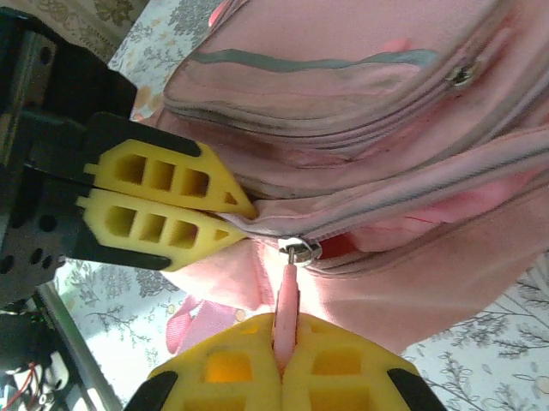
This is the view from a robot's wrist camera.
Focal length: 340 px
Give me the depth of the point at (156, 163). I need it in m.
0.122
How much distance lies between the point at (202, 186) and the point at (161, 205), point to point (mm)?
19
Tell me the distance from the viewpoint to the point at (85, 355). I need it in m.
0.363
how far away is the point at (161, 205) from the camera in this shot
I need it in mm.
123
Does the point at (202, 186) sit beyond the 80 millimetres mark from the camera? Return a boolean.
true
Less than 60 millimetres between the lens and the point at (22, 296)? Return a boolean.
false
